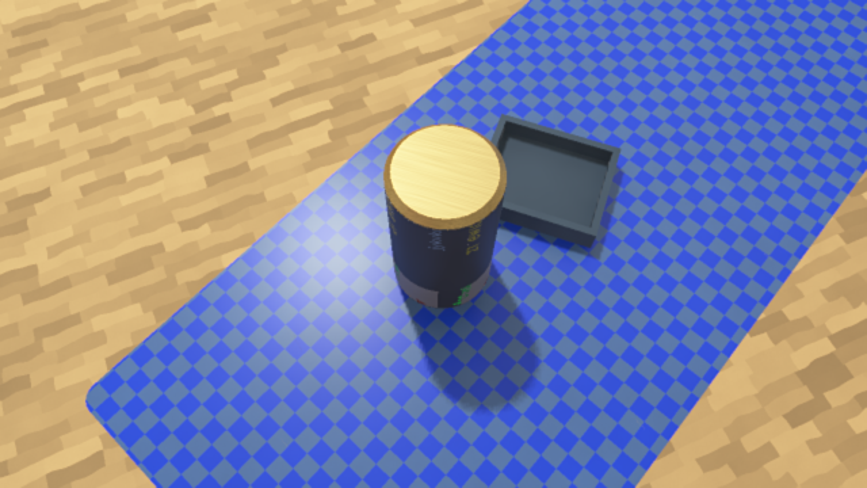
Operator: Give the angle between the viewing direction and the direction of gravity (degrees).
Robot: 26
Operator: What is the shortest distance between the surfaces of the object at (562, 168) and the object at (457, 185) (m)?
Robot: 0.015
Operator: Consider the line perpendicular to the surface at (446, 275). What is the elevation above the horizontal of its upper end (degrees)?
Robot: 0
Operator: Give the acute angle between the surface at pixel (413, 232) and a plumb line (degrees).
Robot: 0
